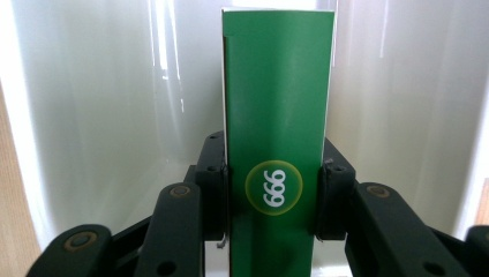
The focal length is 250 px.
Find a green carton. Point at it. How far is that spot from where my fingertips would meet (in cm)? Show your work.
Where the fingertips would meet: pixel (263, 152), depth ~ 11.2 cm
Green carton: pixel (277, 40), depth ~ 6.8 cm
Forward = object depth - fingertip depth = 6.8 - 11.2 = -4.4 cm
Right of the fingertips ~ 0.0 cm
Down from the fingertips ~ -3.3 cm
Distance = sqrt(forward**2 + right**2 + down**2) = sqrt((-4.4)**2 + 0.0**2 + (-3.3)**2) = 5.5 cm
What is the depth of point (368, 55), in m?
0.210
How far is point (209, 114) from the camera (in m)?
0.216
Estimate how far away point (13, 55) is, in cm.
8.4
